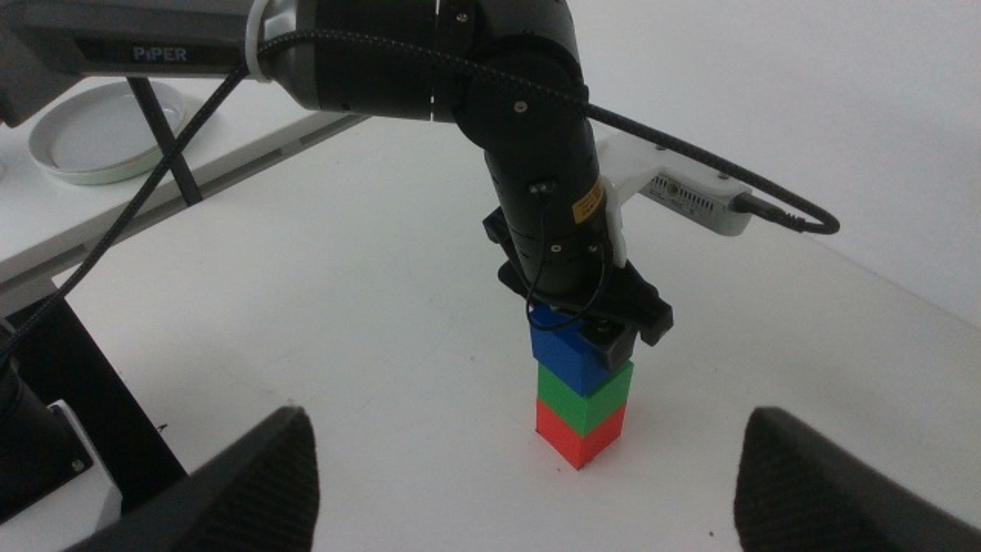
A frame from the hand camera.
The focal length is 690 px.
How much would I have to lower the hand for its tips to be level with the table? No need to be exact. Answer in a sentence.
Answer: The drop is 411 millimetres.
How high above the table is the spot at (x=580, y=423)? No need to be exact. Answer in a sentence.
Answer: Its height is 70 millimetres.
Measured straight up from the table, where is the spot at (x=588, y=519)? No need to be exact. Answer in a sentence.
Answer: It's 0 millimetres up.
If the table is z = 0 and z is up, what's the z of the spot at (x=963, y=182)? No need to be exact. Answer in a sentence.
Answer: Its height is 135 millimetres.
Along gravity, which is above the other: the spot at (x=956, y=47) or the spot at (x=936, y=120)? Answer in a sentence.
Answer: It's the spot at (x=956, y=47).
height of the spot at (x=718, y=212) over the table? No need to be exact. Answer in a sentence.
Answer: Its height is 240 millimetres.
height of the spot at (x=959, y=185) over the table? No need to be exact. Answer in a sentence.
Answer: Its height is 131 millimetres.
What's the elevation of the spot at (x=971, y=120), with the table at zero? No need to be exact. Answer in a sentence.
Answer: Its height is 188 millimetres.
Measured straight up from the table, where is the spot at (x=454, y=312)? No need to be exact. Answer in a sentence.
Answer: It's 0 millimetres up.
